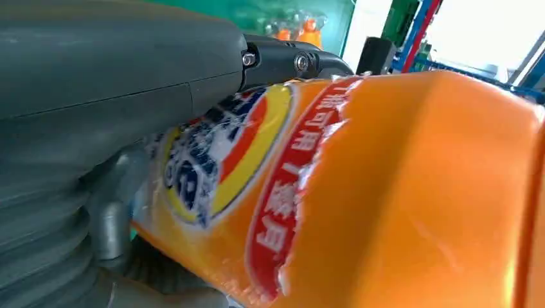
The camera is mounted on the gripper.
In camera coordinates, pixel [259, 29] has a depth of 18 in.
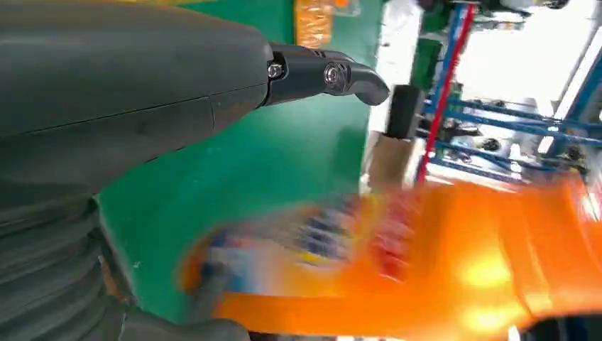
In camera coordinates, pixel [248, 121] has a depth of 17 in.
